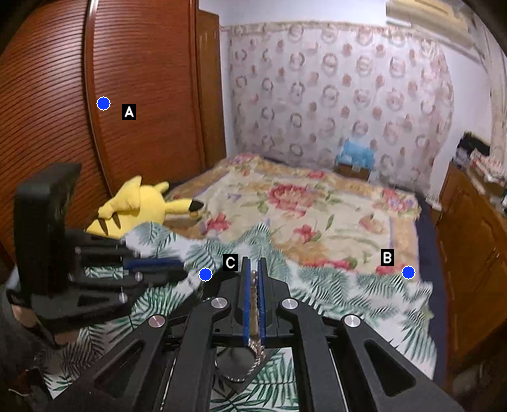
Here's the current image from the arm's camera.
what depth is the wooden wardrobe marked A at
about 64.0 cm
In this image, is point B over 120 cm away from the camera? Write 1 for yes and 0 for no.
0
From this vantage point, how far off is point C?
about 33.1 cm
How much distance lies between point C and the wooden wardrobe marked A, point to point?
about 91.7 cm
